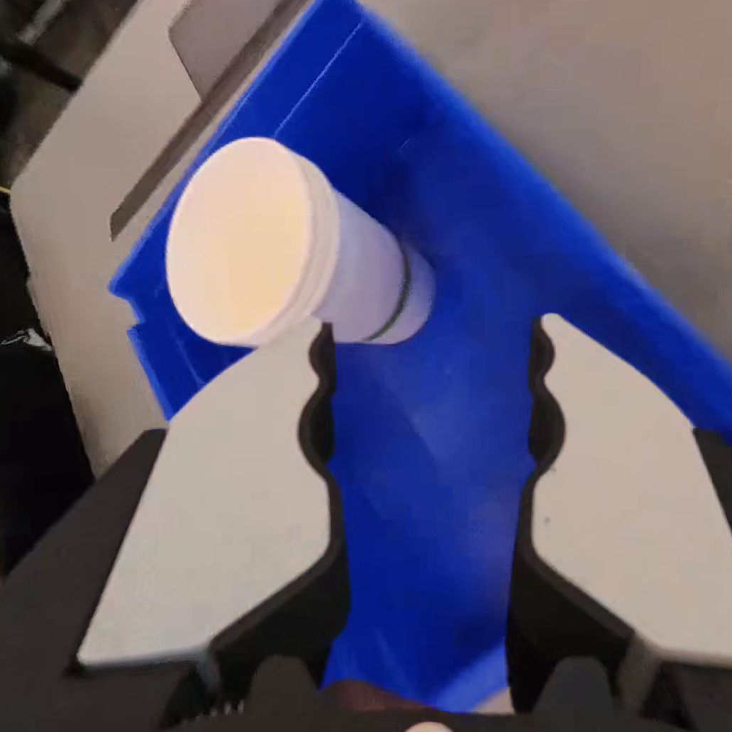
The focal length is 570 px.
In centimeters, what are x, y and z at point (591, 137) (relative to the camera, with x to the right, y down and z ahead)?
(12.4, -12.3, 29.2)

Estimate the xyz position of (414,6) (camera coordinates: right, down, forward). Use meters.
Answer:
(0.036, -0.236, 0.372)

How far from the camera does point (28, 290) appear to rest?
1112 millimetres

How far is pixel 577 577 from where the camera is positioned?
0.216ft

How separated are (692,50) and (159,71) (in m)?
0.445

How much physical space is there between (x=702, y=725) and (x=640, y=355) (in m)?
0.242

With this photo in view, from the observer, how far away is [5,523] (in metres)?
0.528

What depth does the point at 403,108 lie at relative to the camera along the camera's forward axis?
1.115 ft

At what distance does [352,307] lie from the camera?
0.903ft

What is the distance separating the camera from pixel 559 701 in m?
0.054

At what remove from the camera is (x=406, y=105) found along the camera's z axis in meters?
0.339

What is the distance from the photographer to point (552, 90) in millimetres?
308

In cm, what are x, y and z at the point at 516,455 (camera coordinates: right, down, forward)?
(8.5, 4.8, 30.0)

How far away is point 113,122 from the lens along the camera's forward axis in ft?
1.861
